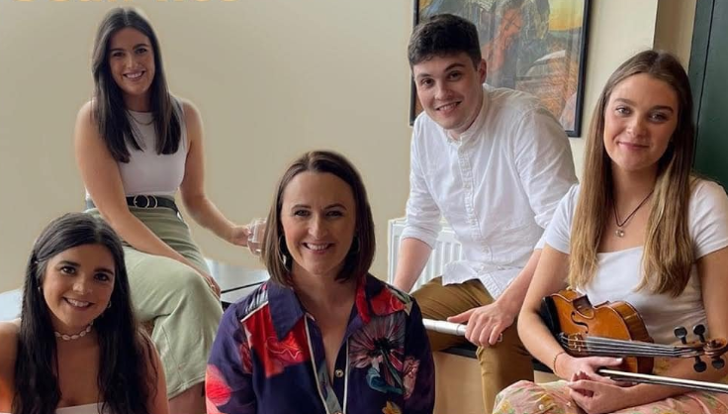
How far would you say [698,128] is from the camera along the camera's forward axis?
216 cm

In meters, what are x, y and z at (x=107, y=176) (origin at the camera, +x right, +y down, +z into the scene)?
(-0.68, -0.08, 1.89)

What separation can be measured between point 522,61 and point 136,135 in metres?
1.30

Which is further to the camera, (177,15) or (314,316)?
(177,15)

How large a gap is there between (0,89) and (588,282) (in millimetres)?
2880

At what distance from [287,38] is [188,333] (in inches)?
69.2

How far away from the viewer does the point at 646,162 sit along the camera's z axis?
4.31 ft

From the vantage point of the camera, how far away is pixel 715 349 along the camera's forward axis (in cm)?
113

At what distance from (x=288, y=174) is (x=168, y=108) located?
3.02 ft

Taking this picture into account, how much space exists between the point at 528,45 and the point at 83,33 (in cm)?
206

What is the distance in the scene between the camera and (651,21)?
7.14ft

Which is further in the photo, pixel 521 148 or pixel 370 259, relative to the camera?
pixel 521 148

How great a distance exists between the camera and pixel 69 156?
10.9ft

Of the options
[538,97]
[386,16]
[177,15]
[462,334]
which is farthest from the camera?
[177,15]

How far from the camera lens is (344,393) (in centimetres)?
120

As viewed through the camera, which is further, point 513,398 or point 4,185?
point 4,185

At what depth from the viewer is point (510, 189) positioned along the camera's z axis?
5.74ft

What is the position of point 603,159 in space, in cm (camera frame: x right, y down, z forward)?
(47, -9, 139)

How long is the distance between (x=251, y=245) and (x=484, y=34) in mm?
1160

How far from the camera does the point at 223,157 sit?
3379 mm

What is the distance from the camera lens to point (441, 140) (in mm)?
1860

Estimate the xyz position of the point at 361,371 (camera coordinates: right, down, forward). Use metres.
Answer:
(0.00, 0.28, 1.21)

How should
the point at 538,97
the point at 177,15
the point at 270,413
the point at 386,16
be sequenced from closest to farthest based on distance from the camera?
the point at 270,413 → the point at 538,97 → the point at 386,16 → the point at 177,15
